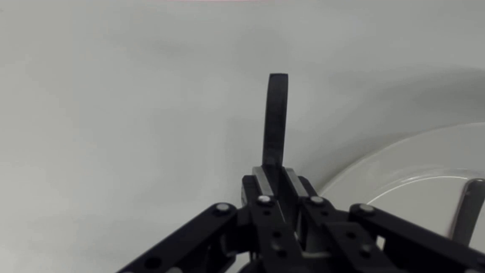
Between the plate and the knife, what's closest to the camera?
The knife is closer to the camera.

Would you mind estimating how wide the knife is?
Around 0.5 in across.

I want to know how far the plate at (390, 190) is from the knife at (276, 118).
approx 5.3 in

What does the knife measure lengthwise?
Around 2.1 in long.

